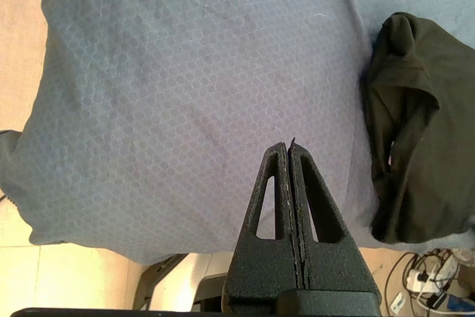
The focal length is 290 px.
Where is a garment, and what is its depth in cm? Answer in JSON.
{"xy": [454, 132], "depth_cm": 34.6}
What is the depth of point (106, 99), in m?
0.219
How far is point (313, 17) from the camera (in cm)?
27.3
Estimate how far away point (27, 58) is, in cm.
59.5
